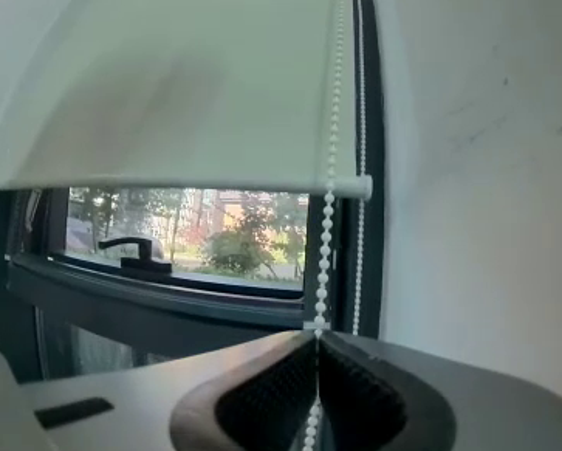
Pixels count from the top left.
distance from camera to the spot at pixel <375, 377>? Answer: 2.5 inches.
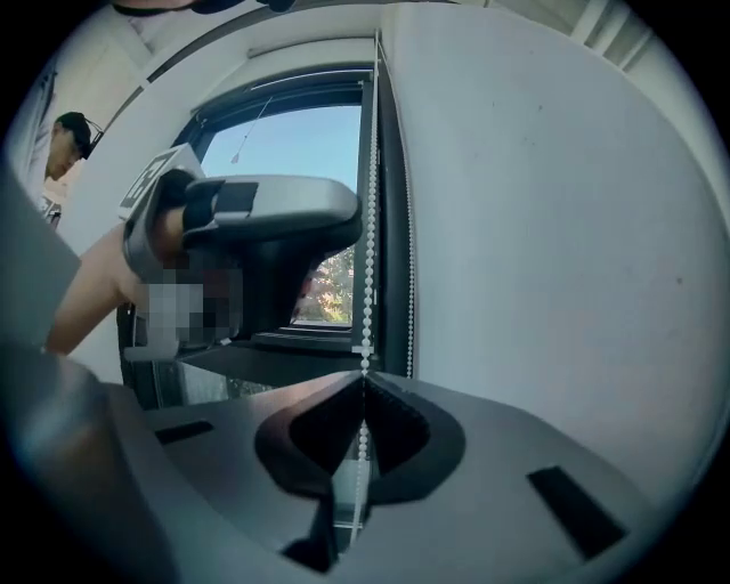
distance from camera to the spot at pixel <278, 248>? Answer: 4.2 inches.
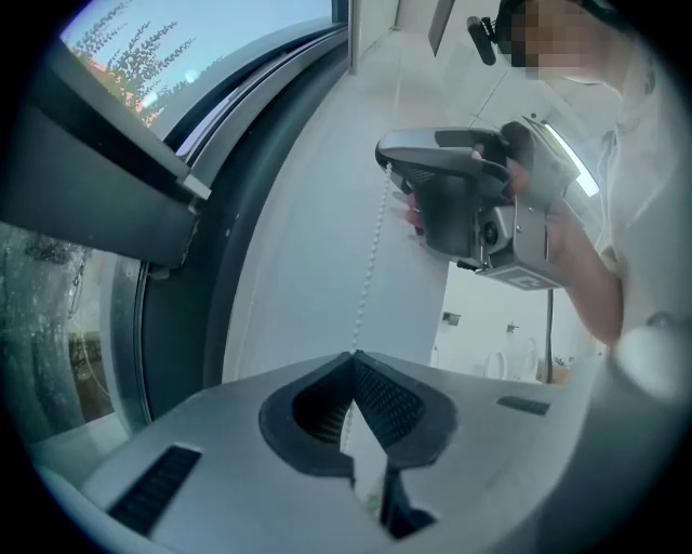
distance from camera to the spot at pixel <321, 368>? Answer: 3.3 inches.
